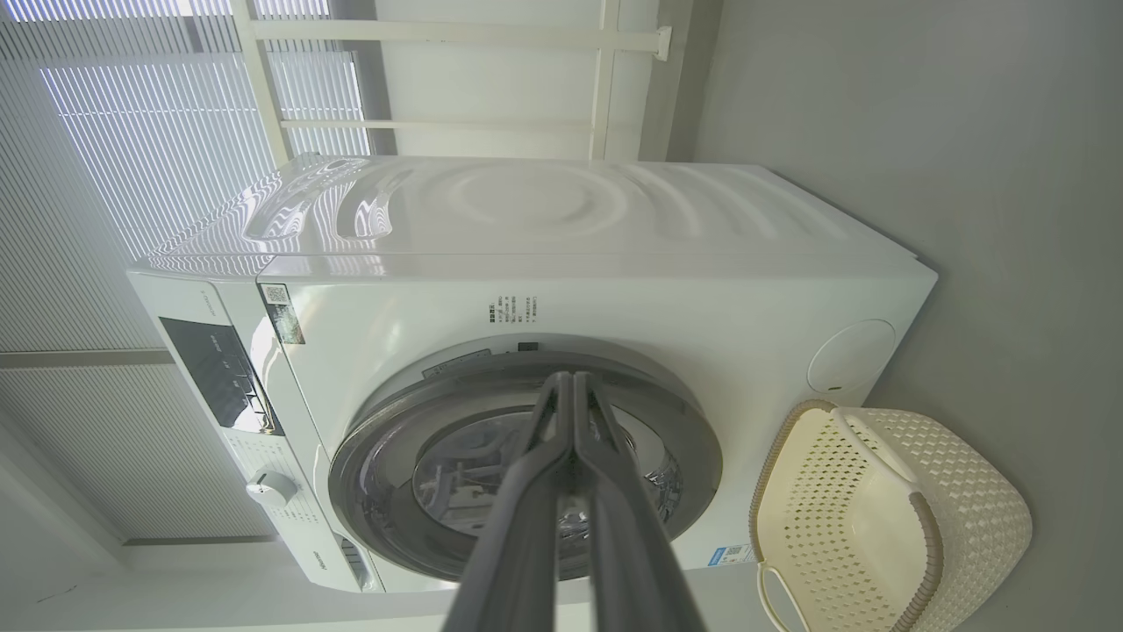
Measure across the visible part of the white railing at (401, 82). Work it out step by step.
Physical size ~ 86.9 cm
Endpoints: (251, 82), (611, 82)
Apparent size = 611 - 251 = 360 px
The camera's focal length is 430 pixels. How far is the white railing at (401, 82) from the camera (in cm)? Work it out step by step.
Distance = focal length * physical size / apparent size = 430 * 86.9 / 360 = 103.8 cm
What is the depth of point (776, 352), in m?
0.464
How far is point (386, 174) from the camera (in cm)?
64.7
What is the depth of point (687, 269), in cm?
42.8
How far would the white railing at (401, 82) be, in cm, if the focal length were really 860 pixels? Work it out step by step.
Distance = focal length * physical size / apparent size = 860 * 86.9 / 360 = 207.6 cm
